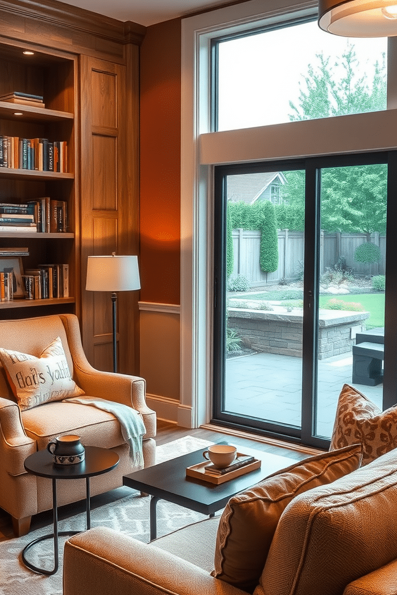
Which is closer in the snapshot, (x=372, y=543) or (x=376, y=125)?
(x=372, y=543)

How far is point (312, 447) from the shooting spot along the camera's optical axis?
4.52 meters

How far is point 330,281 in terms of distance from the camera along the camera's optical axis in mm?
4418

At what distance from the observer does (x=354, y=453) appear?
1890 millimetres

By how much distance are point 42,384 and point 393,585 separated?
2.71 meters

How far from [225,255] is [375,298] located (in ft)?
4.01

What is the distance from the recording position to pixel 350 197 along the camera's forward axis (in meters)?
4.28

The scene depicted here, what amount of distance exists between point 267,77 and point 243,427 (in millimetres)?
2461

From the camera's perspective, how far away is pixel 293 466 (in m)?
1.80

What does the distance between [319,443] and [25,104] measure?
2.97 meters

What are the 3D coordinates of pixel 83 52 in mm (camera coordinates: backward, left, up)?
(-4738, 805, 1714)

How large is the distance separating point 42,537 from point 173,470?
0.78m

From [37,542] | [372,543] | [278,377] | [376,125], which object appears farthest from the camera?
[278,377]

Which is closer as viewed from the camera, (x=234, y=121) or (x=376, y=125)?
(x=376, y=125)

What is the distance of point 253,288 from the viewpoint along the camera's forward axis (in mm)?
4841

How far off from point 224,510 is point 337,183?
3071 mm

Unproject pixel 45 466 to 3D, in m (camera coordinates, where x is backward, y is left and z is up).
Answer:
(-2.94, 0.67, -0.74)

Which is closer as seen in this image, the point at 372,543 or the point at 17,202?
the point at 372,543

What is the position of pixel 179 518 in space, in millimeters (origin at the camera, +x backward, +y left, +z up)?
(-3427, 96, -1125)

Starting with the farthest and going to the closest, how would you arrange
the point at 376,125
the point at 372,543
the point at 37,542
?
the point at 376,125 > the point at 37,542 > the point at 372,543

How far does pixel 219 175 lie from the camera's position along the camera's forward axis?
16.2 feet

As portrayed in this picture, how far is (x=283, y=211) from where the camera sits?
4.64m

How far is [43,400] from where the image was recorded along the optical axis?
3.78 metres
